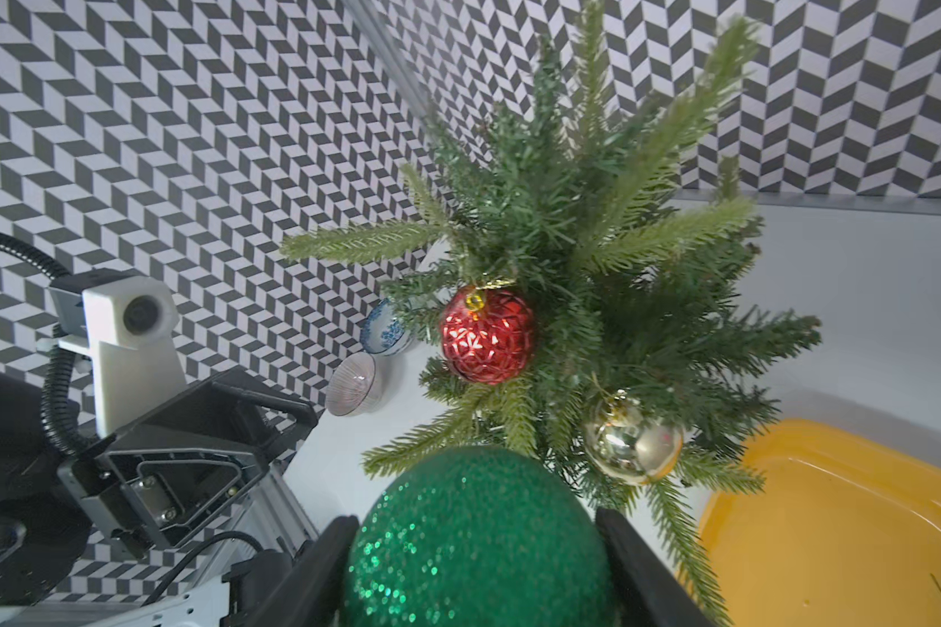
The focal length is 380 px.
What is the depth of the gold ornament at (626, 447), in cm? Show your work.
Real span ≈ 4.0 cm
Endpoints: (611, 476), (644, 417)
Apparent span = √((644 - 611)² + (476 - 417)²) = 68 px
Distance = focal length · real span / apparent span = 380 · 4.0 / 68 = 22.4 cm
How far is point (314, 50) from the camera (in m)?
0.648
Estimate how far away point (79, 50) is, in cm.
46.4
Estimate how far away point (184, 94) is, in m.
0.544
